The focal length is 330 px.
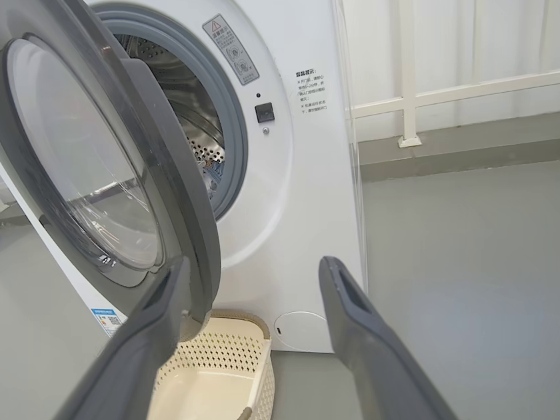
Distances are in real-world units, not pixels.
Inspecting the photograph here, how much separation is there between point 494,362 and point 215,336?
1.502 ft

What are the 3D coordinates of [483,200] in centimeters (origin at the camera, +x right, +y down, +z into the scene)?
(56.4, -2.7, 97.3)

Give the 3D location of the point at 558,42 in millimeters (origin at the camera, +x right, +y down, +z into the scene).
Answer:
(847, -512, 1057)

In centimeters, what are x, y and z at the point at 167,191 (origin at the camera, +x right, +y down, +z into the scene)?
(-7.9, -1.3, 22.2)

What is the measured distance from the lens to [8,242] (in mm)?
1460

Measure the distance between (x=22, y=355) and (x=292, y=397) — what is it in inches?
27.57

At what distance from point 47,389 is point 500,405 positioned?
83.1cm

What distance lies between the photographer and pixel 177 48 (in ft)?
1.248

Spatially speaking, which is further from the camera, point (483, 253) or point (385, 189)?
point (385, 189)

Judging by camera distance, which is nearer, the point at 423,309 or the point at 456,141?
the point at 423,309

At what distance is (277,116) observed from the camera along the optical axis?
15.91 inches

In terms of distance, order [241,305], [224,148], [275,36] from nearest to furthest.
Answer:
[275,36], [224,148], [241,305]

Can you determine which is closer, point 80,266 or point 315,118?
point 315,118

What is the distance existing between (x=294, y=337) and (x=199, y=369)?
0.673 feet

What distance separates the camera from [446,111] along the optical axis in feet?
4.035

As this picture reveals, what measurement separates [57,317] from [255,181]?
0.789m

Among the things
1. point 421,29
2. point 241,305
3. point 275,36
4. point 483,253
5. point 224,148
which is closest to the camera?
point 275,36

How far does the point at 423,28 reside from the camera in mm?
1082

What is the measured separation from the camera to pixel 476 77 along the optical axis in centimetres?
112.7

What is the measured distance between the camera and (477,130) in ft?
4.039

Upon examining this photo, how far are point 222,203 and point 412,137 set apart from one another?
909mm

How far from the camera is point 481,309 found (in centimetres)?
64.1

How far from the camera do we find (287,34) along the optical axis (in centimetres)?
34.6
